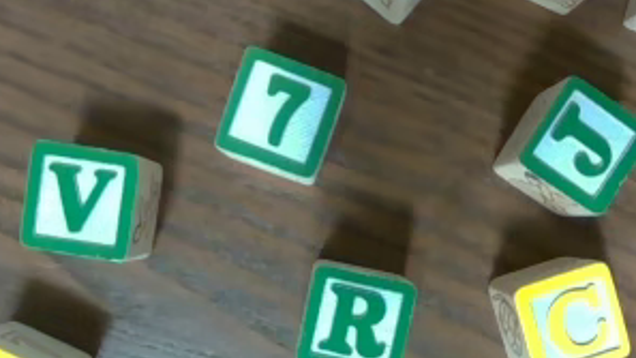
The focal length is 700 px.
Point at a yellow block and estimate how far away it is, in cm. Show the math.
Position in the image: (566, 301)
Edges: (526, 336), (618, 309)
Size in the image = sqrt((618 - 526)**2 + (336 - 309)**2) = 96 px
True size ~ 2.8 cm
Depth = focal length * true size / size in the image = 700 * 2.8 / 96 = 20.4 cm
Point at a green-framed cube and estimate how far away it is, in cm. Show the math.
Position in the image: (281, 118)
Edges: (229, 97), (332, 134)
Size in the image = sqrt((332 - 229)**2 + (134 - 97)**2) = 109 px
True size ~ 3.0 cm
Depth = focal length * true size / size in the image = 700 * 3.0 / 109 = 19.3 cm
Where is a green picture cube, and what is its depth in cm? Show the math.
Position in the image: (91, 213)
Edges: (26, 192), (157, 213)
Size in the image = sqrt((157 - 26)**2 + (213 - 192)**2) = 133 px
True size ~ 3.6 cm
Depth = focal length * true size / size in the image = 700 * 3.6 / 133 = 18.9 cm
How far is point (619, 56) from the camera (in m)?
0.23
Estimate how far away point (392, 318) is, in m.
0.20
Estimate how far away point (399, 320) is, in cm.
19.9
